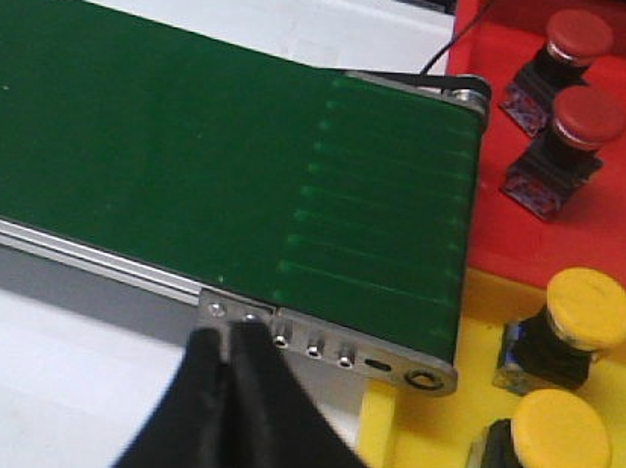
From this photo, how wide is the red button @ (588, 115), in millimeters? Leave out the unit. 36
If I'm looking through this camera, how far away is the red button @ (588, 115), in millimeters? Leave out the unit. 390
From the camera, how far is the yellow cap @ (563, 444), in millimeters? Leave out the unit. 285
